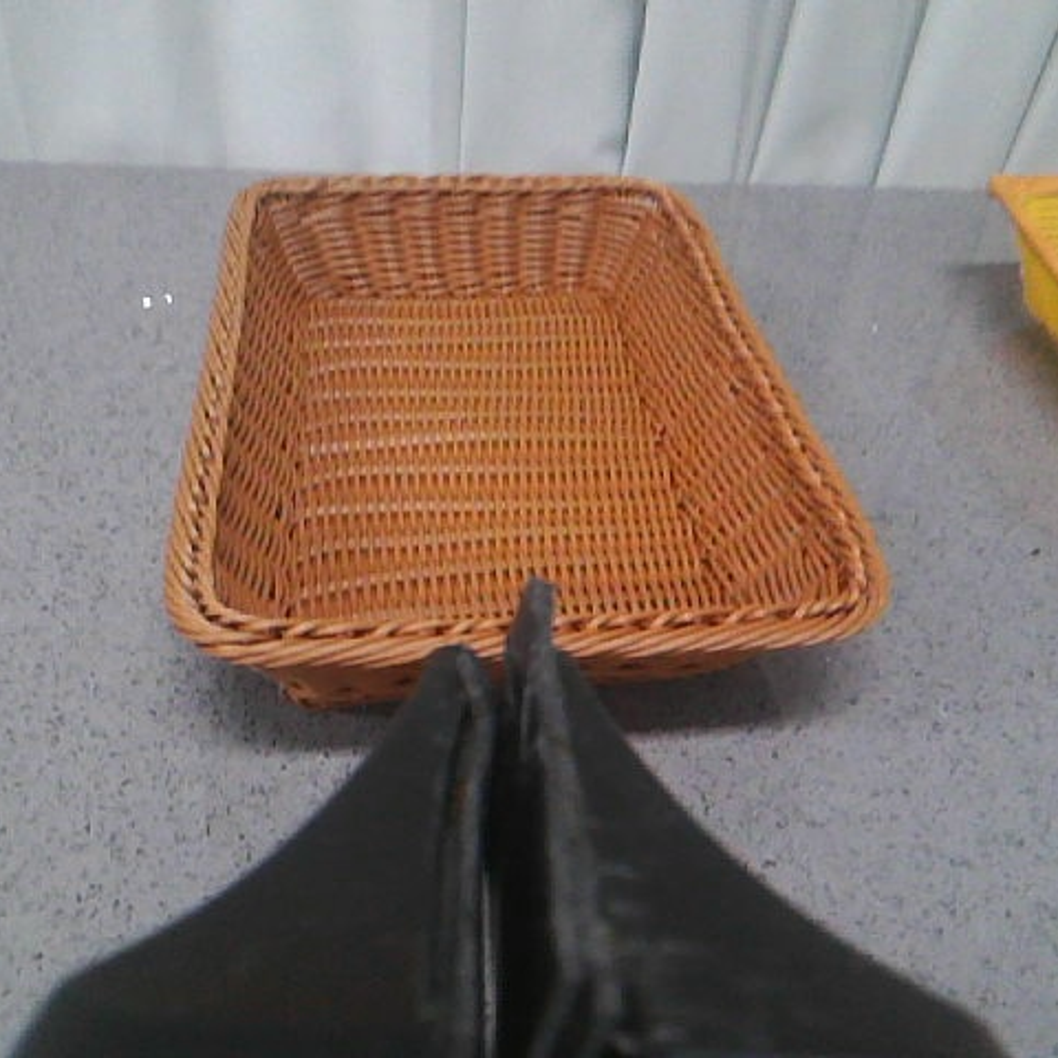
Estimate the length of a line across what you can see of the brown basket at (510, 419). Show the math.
Physical size ≈ 24.2 cm
Opposite edges: (186, 446), (810, 429)
Apparent size = sqrt((810 - 186)^2 + (446 - 429)^2) = 624 px
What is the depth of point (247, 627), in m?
0.33
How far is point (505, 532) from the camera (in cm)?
45.5
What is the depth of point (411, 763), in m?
0.09
